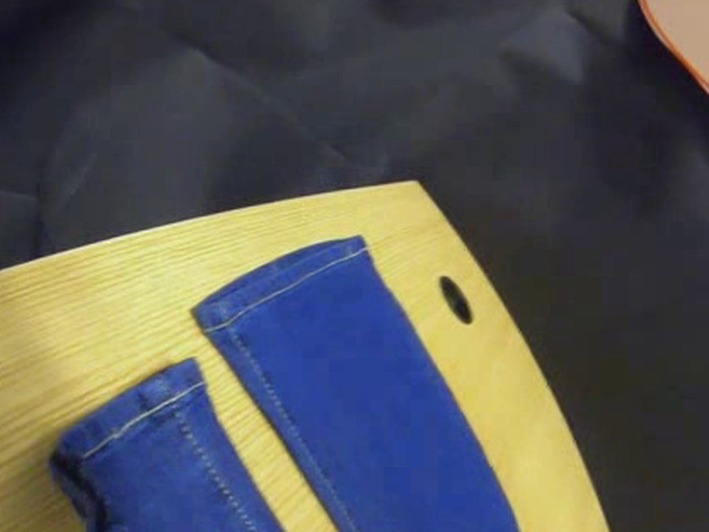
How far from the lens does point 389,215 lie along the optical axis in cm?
58.7

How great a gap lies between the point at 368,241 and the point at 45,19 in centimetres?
50.5

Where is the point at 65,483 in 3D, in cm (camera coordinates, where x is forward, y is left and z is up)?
(16.5, 10.5, -9.0)

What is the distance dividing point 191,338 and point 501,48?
1.916 feet

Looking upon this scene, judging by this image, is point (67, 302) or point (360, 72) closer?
point (67, 302)

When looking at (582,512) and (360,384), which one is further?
(582,512)

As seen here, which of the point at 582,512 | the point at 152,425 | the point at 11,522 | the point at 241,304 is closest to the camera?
the point at 11,522

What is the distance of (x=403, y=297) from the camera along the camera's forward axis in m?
0.49

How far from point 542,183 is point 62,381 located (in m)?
0.64

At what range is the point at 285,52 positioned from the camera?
0.69 metres

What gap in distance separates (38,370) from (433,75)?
25.20 inches

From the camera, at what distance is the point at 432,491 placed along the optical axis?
35.5cm

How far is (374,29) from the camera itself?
660mm

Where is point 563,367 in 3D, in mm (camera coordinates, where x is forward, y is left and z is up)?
(739, -307, -139)

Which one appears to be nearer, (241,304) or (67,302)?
(67,302)

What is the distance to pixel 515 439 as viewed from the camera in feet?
1.78

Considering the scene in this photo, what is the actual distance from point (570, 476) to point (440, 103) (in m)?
0.56

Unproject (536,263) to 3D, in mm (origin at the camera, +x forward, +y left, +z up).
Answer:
(724, -250, 17)

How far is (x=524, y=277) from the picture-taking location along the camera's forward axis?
73.7 cm

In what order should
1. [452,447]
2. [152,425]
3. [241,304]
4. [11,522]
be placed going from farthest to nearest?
[452,447]
[241,304]
[152,425]
[11,522]

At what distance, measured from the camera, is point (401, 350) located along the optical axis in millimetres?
423

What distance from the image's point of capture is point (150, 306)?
25.9 cm

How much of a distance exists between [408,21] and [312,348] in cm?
53.3
